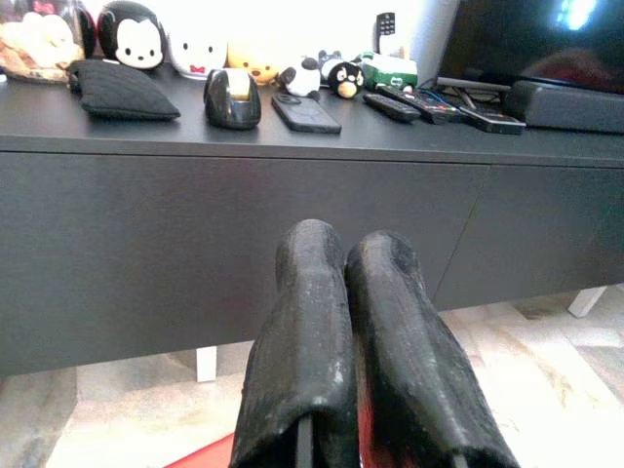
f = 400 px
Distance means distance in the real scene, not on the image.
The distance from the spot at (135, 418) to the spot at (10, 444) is 8in.
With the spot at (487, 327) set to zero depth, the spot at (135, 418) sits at -15in.
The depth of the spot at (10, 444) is 27in.
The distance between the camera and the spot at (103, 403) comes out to 30in.
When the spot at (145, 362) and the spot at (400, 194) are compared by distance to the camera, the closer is the spot at (400, 194).
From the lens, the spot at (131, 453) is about 27in away.
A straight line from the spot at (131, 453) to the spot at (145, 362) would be 8in long.
